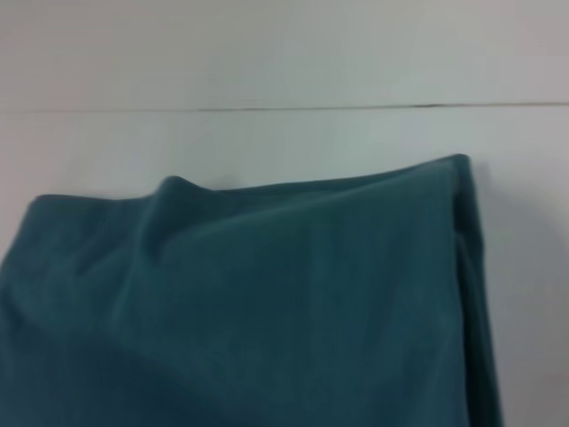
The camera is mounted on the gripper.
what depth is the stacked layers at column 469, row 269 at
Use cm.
Approximately 24.8 centimeters.
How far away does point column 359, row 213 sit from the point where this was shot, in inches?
That's 11.1 inches.
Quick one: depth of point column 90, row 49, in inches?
Somewhere near 17.5 inches.
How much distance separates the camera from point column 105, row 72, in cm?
Estimated at 42.2 centimeters.
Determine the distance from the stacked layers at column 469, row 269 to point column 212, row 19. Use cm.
Looks like 28.2 centimeters.
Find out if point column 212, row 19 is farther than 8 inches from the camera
Yes
